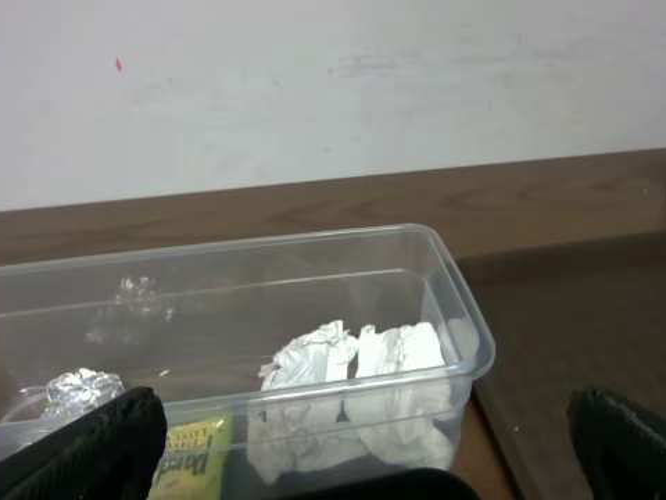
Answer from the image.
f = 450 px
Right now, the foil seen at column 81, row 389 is 0.28 metres from the gripper tips.
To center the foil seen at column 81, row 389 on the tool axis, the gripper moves 0.19 metres left and 0.14 metres down.
